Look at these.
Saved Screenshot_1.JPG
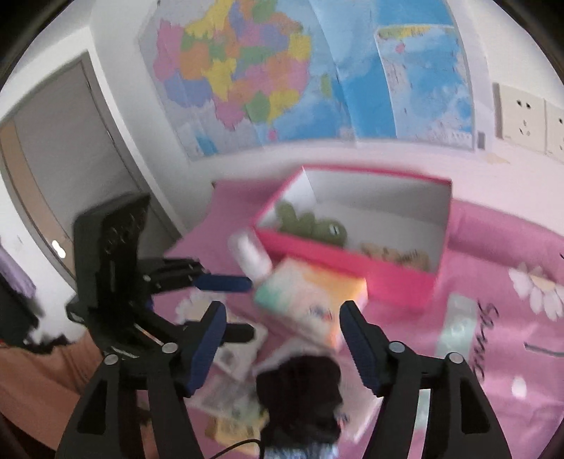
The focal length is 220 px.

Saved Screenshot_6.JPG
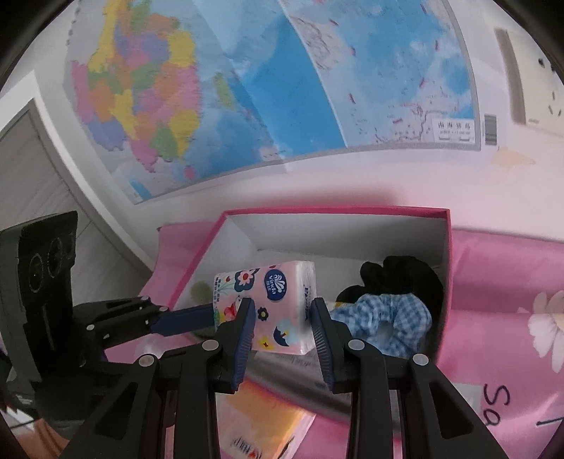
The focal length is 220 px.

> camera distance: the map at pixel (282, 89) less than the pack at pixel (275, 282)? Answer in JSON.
{"result": false}
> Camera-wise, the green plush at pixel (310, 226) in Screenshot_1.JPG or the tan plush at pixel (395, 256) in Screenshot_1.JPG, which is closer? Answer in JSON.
{"result": "tan plush"}
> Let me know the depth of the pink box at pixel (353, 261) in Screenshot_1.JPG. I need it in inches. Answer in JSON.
{"result_in": 9.4}
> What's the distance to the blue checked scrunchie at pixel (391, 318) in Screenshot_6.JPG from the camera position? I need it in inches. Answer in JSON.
{"result_in": 5.7}
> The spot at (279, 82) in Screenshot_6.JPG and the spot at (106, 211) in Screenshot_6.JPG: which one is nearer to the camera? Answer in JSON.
{"result": "spot at (279, 82) in Screenshot_6.JPG"}
